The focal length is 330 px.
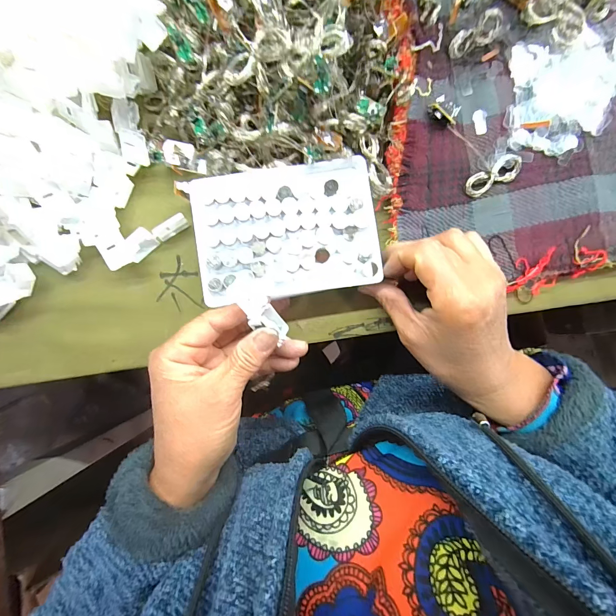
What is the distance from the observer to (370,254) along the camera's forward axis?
0.24m

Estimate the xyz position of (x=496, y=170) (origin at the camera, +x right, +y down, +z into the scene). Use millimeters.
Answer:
(143, -104, 251)

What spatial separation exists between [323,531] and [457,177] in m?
0.27

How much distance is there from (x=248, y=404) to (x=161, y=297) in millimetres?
211

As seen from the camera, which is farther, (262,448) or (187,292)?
(262,448)

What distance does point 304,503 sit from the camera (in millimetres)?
220

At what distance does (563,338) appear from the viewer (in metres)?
0.99

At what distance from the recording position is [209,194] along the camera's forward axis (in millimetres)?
242

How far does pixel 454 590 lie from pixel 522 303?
0.685 ft

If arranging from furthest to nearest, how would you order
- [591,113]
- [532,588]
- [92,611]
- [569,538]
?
[591,113] → [92,611] → [569,538] → [532,588]

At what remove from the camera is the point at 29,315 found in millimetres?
271

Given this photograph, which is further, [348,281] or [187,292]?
[187,292]

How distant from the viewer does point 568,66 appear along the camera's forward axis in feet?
0.84

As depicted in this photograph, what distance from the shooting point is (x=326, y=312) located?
0.893ft

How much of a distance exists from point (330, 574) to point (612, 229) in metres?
0.32

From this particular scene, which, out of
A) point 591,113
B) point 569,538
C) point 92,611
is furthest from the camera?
point 591,113

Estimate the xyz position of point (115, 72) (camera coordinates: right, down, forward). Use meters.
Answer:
(-0.127, -0.155, 0.218)

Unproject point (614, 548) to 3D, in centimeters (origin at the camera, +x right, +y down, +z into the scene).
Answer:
(13.3, 10.5, 14.4)

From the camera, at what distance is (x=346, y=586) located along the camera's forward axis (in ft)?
0.59

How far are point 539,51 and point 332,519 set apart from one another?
37.3cm

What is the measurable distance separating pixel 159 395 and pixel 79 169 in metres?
0.18

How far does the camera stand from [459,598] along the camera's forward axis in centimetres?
15.7

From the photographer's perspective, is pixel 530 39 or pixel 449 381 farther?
pixel 530 39
